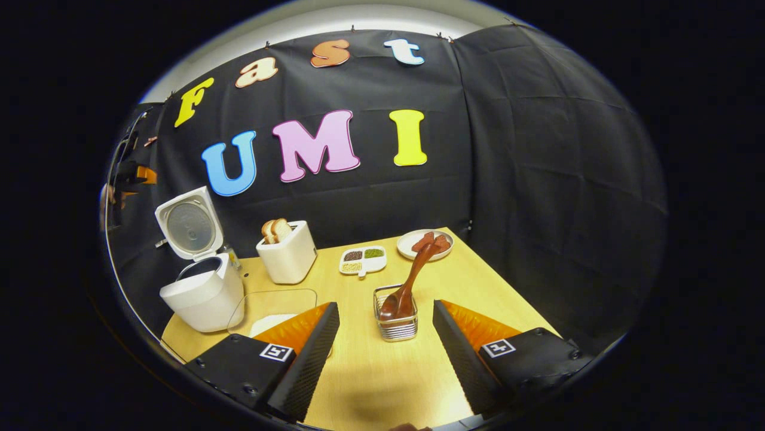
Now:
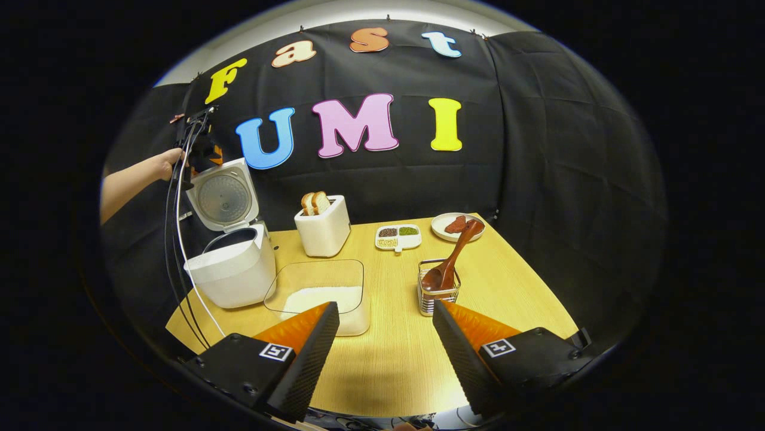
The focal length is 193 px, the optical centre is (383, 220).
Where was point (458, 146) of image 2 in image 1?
[422, 159]
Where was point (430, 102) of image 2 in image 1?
[391, 115]
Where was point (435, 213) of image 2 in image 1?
[402, 231]
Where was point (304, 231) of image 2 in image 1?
[267, 260]
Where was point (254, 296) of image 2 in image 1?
[222, 323]
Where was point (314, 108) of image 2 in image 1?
[274, 130]
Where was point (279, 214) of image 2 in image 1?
[246, 241]
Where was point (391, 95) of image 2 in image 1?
[350, 111]
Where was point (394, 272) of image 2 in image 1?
[357, 296]
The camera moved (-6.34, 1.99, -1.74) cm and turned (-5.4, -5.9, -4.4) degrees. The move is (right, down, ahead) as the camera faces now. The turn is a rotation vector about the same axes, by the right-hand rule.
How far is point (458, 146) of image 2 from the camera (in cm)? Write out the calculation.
Match in image 1: (422, 159)
Lens distortion: too large to triangulate
Depth ≈ 80.1 cm
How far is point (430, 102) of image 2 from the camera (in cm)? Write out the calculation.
Match in image 1: (391, 115)
Lens distortion: too large to triangulate
Depth ≈ 69.7 cm
